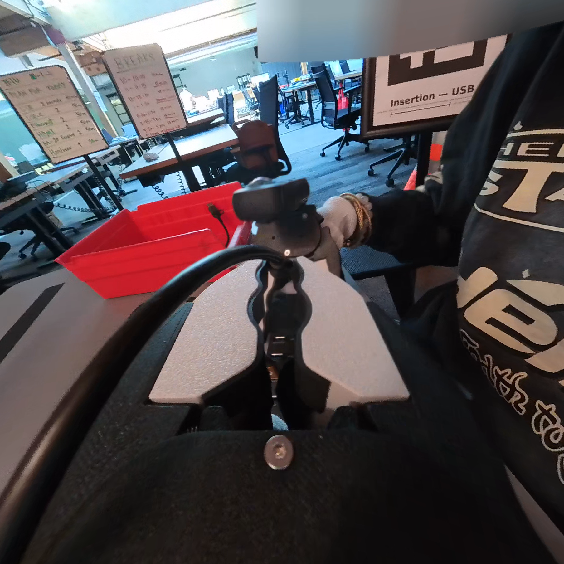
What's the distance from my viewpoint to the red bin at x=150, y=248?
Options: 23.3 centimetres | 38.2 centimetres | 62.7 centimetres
38.2 centimetres
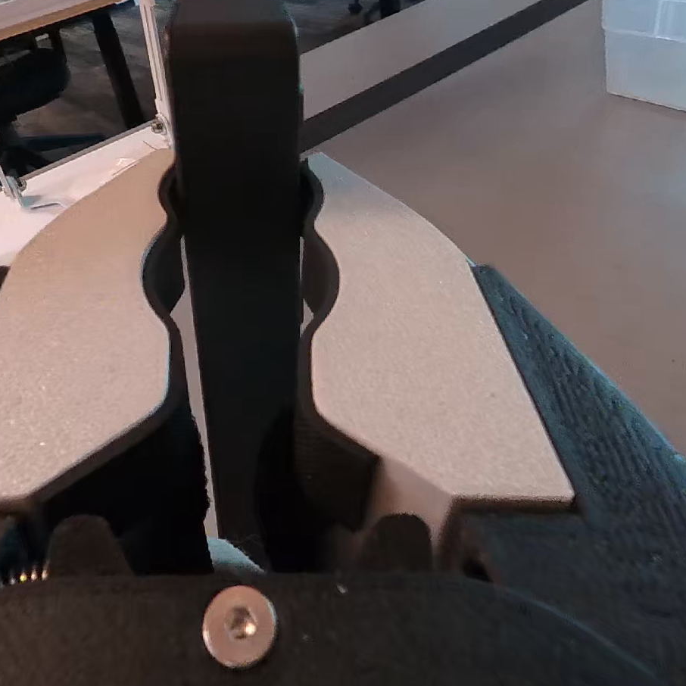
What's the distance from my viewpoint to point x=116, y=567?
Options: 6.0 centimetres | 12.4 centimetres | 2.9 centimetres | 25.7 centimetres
6.0 centimetres
